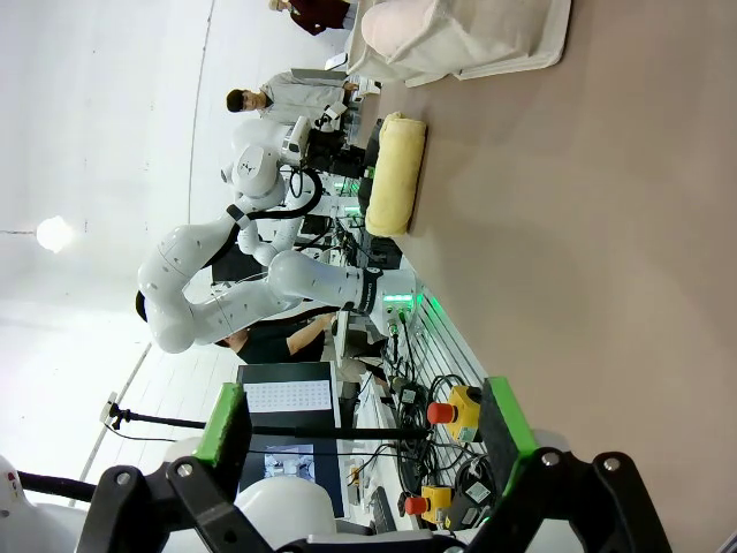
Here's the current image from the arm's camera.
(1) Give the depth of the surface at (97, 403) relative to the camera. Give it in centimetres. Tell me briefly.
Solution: Roughly 276 cm.
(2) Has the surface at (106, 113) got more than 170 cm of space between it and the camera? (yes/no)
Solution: yes
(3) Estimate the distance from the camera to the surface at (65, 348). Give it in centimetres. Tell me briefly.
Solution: It's about 319 cm away.
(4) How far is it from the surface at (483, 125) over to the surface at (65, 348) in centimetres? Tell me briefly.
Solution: The distance is about 413 cm.
